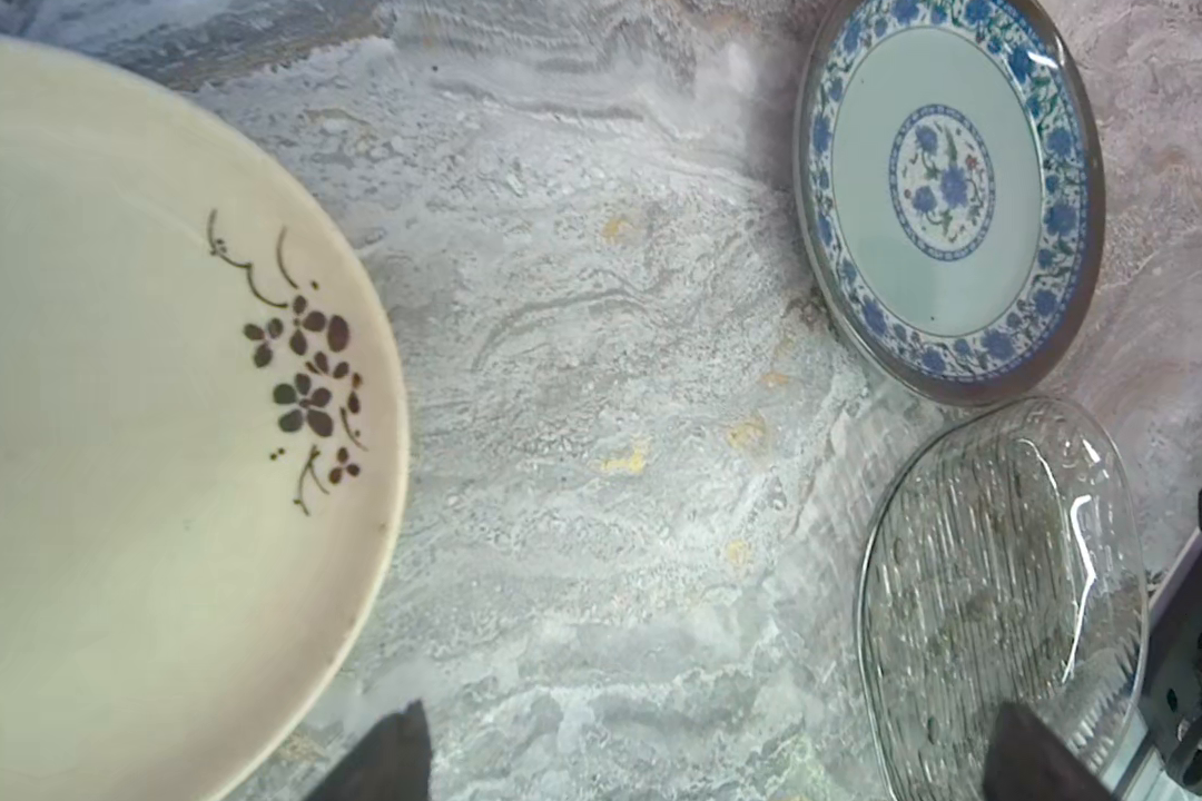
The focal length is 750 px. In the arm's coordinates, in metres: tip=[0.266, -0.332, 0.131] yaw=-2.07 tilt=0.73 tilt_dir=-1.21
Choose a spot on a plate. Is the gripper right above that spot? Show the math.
Plate: pixel (30, 388)
Going straight down, the gripper lands at: (486, 550)
Offset right in the picture ≈ -0.092 m
Offset up in the picture ≈ 0.042 m
Picture right, in the arm's axes = (cos(yaw), sin(yaw)) = (cos(-2.07), sin(-2.07)) = (-0.479, -0.878)
Picture up, in the arm's axes = (-sin(yaw), cos(yaw)) = (0.878, -0.479)
Move = offset right × picture right + offset up × picture up = -0.092 × (-0.479, -0.878) + 0.042 × (0.878, -0.479) = (0.081, 0.061) m
Goal = tip + move = (0.266, -0.332) + (0.081, 0.061) = (0.347, -0.271) m
Distance to move = √(0.081² + 0.061²) = 0.101 m
Lined up (within 0.02 m)? 0.101 ≥ 0.02, so no
